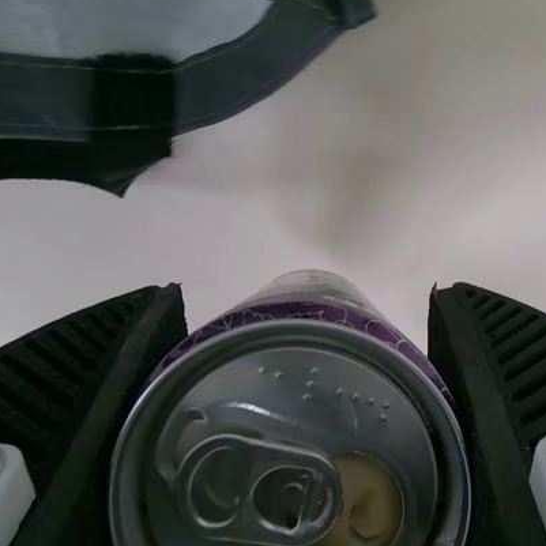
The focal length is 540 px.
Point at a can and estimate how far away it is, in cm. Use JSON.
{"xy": [289, 456], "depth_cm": 7.6}
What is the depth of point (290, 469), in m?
0.076
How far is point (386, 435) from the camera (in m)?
0.081
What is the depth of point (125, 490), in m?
0.077
